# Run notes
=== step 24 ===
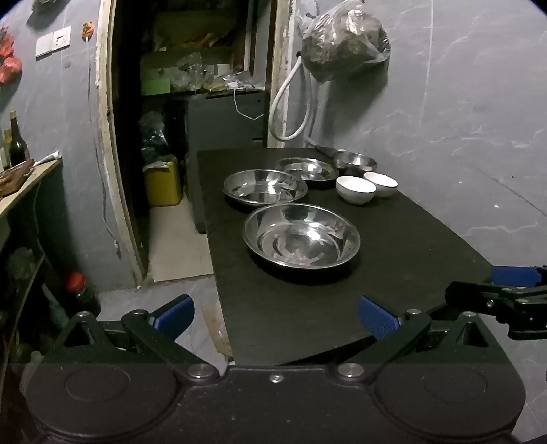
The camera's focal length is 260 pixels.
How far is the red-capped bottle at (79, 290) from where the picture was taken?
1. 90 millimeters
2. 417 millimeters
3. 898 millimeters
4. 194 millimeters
3
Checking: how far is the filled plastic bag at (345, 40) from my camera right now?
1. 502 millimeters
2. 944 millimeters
1
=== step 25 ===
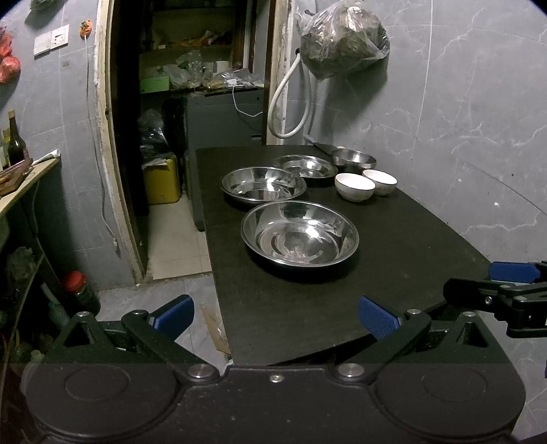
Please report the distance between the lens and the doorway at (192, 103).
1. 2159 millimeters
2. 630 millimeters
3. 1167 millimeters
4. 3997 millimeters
3
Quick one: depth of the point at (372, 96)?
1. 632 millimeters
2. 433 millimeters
1
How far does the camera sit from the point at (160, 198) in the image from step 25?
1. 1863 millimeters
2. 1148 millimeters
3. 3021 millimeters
1
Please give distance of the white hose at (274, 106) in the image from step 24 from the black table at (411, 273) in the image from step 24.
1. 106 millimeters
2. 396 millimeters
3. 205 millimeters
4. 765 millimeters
4
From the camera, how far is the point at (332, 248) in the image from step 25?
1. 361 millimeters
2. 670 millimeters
1
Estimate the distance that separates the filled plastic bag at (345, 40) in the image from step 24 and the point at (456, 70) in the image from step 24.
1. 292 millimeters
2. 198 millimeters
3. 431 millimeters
1
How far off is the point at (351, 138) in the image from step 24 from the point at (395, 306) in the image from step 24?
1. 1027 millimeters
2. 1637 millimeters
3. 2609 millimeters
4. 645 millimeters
4
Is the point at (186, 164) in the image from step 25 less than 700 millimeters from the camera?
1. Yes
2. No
2
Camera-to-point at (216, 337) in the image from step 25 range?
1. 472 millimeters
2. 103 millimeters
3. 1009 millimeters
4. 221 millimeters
3
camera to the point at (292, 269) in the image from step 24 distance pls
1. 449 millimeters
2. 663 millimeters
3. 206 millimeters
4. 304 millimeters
4
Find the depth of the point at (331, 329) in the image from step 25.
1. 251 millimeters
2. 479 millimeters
1
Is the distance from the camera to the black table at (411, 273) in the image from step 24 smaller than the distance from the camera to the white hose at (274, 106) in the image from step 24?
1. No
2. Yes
2
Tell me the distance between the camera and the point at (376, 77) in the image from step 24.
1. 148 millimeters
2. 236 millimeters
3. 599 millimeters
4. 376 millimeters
3
